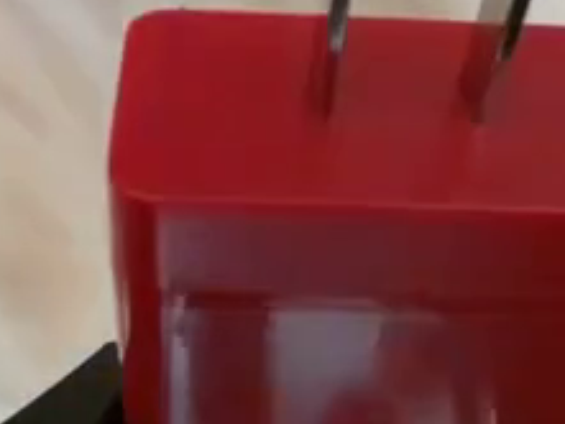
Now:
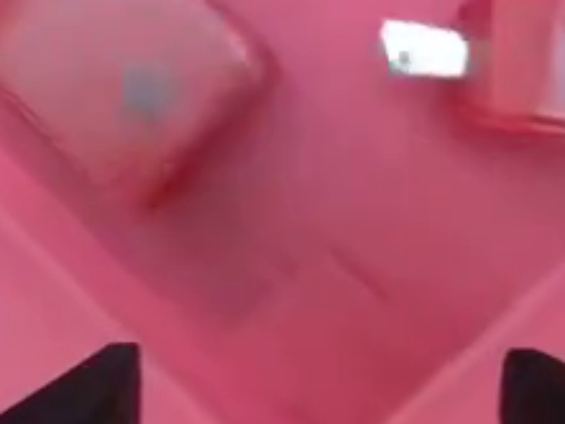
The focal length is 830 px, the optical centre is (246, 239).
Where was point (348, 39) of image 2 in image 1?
out of view
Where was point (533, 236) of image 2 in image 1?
out of view
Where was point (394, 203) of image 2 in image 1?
out of view
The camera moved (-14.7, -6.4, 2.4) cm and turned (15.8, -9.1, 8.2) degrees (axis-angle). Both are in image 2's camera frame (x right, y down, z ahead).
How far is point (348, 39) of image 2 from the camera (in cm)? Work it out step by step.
Same point in image 1: out of view, so can't triangulate
Depth ≈ 18.5 cm
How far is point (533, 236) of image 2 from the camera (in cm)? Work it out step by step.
Same point in image 1: out of view, so can't triangulate
Depth ≈ 18.6 cm
